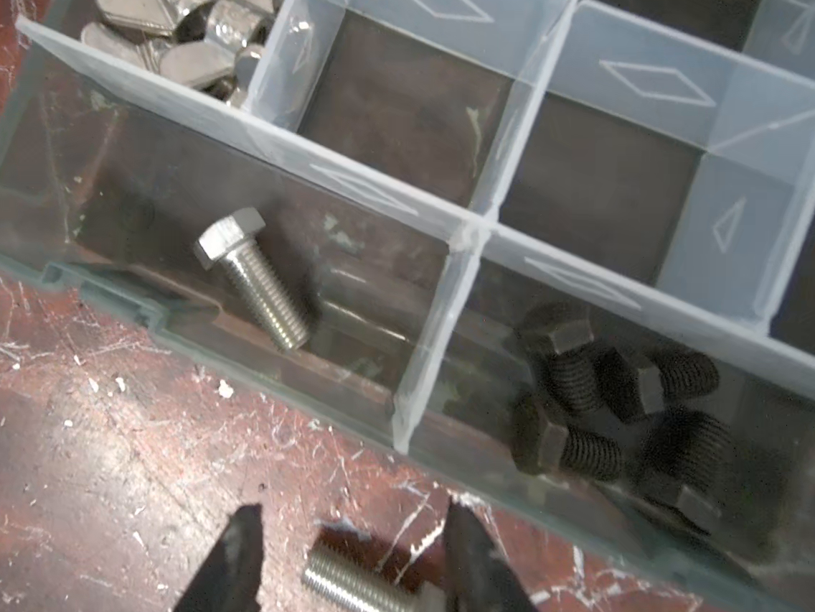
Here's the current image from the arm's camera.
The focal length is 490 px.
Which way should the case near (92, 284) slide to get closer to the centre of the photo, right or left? right
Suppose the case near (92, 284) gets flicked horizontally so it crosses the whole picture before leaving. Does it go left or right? right
